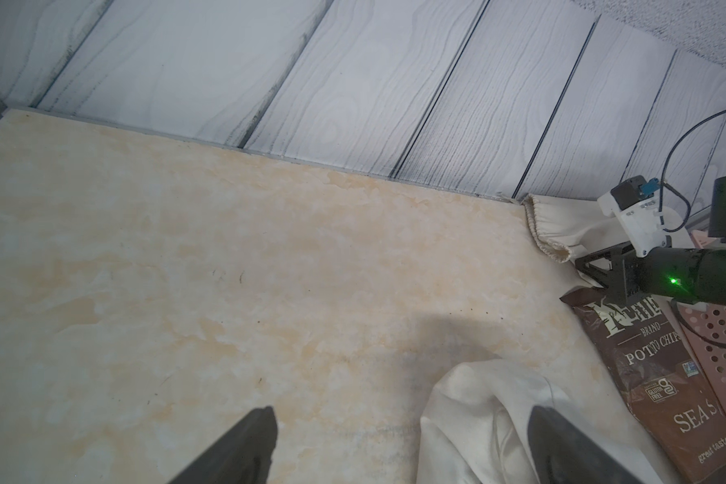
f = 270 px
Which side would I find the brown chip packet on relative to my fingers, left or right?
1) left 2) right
2) right
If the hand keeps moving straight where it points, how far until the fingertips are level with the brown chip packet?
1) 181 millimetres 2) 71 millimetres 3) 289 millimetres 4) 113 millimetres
1) 181 millimetres
